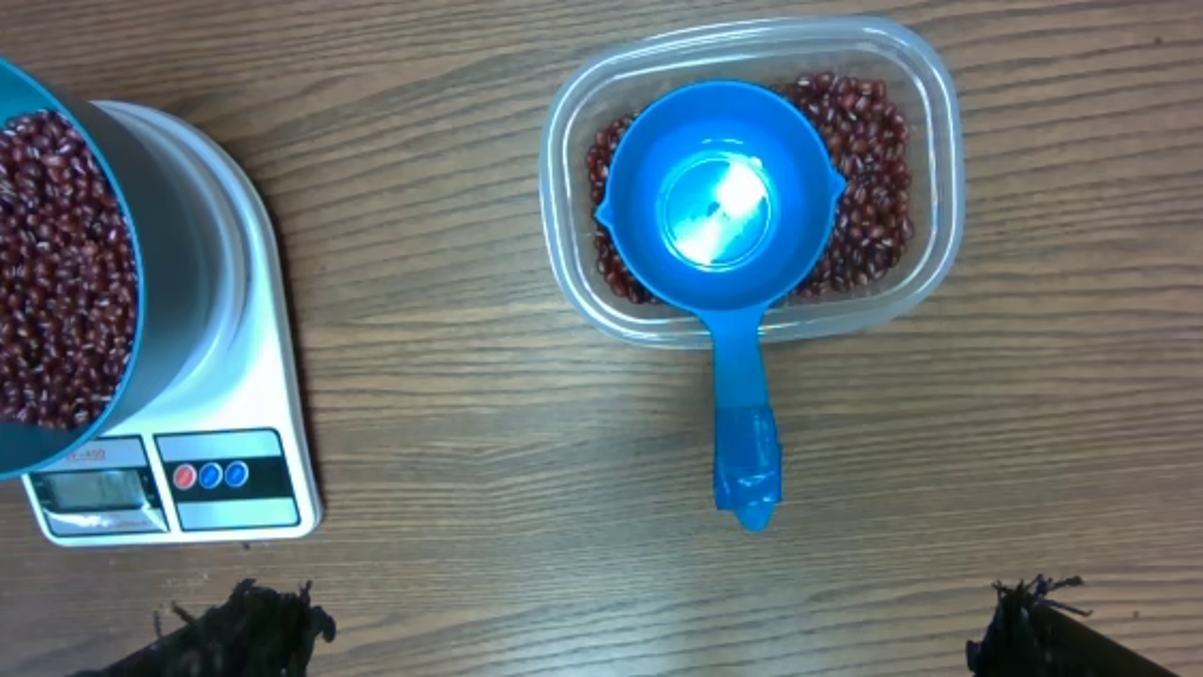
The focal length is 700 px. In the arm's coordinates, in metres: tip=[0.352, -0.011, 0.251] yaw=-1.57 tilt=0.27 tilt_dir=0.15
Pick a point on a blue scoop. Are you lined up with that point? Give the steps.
Blue scoop: pixel (726, 185)
Going straight down, the gripper lands at: (675, 366)
Gap right in the picture ≈ 0.021 m
Gap up in the picture ≈ 0.084 m
Picture right, in the arm's axes = (cos(yaw), sin(yaw)) = (cos(-1.57), sin(-1.57)) = (0.001, -1.000)
Picture up, in the arm's axes = (-sin(yaw), cos(yaw)) = (1.000, 0.001)
Move = gap right × picture right + gap up × picture up = 0.021 × (0.001, -1.000) + 0.084 × (1.000, 0.001) = (0.084, -0.021) m
New position = tip + move = (0.352, -0.011) + (0.084, -0.021) = (0.436, -0.032) m
Distance to move = √(0.084² + (-0.021)²) = 0.087 m
Lined up (within 0.02 m)? 0.087 ≥ 0.02, so no
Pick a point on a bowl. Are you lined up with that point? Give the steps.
Bowl: pixel (765, 50)
Going straight down, the gripper lands at: (675, 366)
Gap right in the picture ≈ 0.033 m
Gap up in the picture ≈ 0.130 m
Picture right, in the arm's axes = (cos(yaw), sin(yaw)) = (cos(-1.57), sin(-1.57)) = (0.001, -1.000)
Picture up, in the arm's axes = (-sin(yaw), cos(yaw)) = (1.000, 0.001)
Move = gap right × picture right + gap up × picture up = 0.033 × (0.001, -1.000) + 0.130 × (1.000, 0.001) = (0.130, -0.033) m
New position = tip + move = (0.352, -0.011) + (0.130, -0.033) = (0.482, -0.044) m
Distance to move = √(0.130² + (-0.033)²) = 0.134 m
Lined up (within 0.02 m)? 0.134 ≥ 0.02, so no
